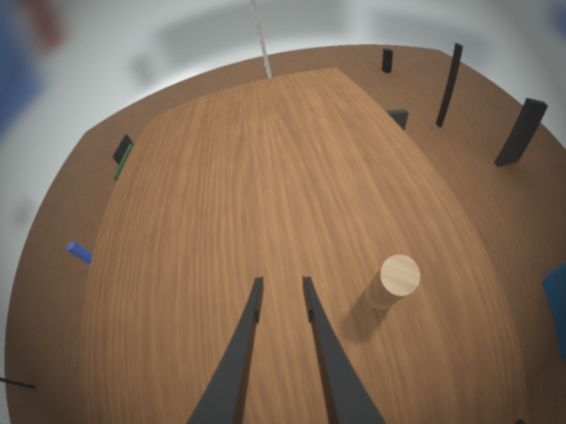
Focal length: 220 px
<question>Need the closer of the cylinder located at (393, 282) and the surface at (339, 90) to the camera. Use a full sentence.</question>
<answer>Of the cylinder located at (393, 282) and the surface at (339, 90), the lower depth value goes to the cylinder located at (393, 282).</answer>
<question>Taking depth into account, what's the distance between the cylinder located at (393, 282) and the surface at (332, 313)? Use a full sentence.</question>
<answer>Measured in 3D, the distance from the cylinder located at (393, 282) to the surface at (332, 313) is 7.5 cm.</answer>
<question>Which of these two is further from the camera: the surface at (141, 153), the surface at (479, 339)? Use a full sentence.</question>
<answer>Of the surface at (141, 153) and the surface at (479, 339), the one with the larger depth is the surface at (141, 153).</answer>
